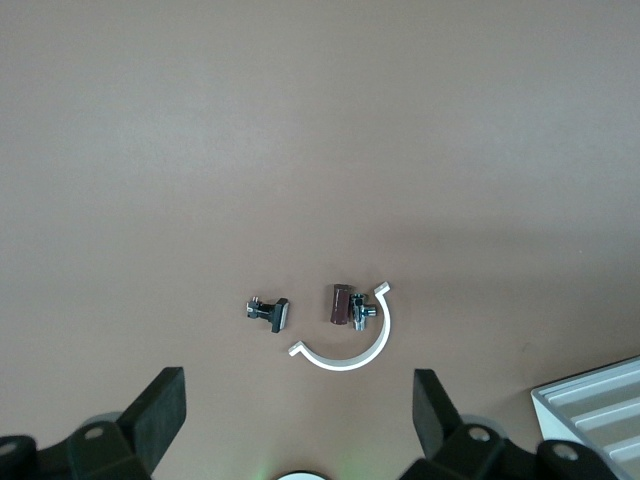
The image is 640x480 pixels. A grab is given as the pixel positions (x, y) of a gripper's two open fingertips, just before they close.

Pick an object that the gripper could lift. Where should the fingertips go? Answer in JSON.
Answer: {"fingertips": [[346, 349], [380, 360]]}

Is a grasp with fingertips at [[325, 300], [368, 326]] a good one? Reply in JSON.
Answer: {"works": true}

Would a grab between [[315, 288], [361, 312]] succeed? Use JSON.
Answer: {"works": false, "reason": "finger_hits_object"}

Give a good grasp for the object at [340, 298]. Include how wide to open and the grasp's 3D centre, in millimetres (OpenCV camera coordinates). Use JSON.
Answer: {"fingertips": [[326, 300], [377, 318]], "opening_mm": 90, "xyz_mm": [48, 107, 641]}

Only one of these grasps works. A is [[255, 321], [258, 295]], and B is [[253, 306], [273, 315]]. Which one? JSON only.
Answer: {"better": "A", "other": "too_narrow"}

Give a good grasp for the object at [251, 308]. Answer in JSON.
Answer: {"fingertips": [[268, 298], [269, 332]]}

